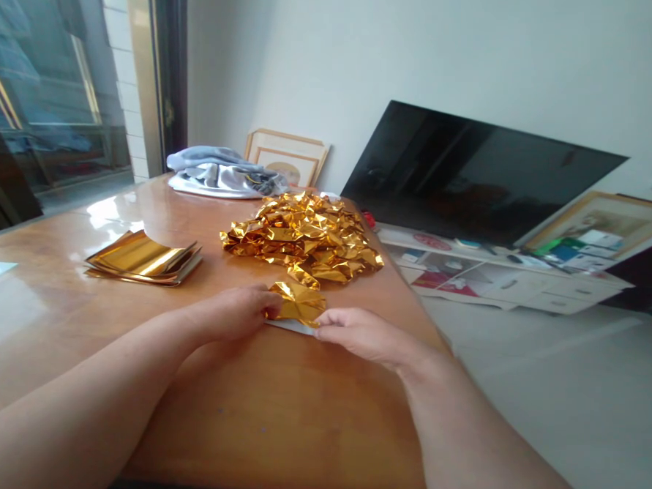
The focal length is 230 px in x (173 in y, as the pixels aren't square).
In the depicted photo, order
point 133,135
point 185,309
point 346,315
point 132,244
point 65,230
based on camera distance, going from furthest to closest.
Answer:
point 133,135 > point 65,230 > point 132,244 > point 346,315 > point 185,309

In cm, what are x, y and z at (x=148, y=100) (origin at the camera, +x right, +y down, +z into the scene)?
(-78.4, -84.4, 95.5)

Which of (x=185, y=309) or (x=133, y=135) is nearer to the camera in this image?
(x=185, y=309)

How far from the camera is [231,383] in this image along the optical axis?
227 mm

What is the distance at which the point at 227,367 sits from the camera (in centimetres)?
24.5

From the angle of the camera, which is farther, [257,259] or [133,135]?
[133,135]

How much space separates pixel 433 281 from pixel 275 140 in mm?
1679

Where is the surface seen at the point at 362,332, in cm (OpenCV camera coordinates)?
(3.7, 12.9, 26.1)

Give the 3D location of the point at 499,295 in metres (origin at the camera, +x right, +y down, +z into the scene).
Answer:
(1.249, 0.515, 2.033)

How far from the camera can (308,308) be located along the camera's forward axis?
0.37 m

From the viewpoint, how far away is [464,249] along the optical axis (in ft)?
5.67

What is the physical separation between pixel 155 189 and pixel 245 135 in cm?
68.9

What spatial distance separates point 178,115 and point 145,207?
30.20 inches

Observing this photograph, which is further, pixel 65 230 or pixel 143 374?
pixel 65 230

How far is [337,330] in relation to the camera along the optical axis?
0.28m

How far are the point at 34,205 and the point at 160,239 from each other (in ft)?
3.59

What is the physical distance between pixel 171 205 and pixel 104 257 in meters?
1.19

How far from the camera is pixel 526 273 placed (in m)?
1.92

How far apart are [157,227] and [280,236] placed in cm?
146.9

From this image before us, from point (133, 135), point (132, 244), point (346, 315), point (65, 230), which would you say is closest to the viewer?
point (346, 315)

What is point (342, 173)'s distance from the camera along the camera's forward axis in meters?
1.45

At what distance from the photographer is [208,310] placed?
8.57 inches

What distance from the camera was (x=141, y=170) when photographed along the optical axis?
1195 millimetres
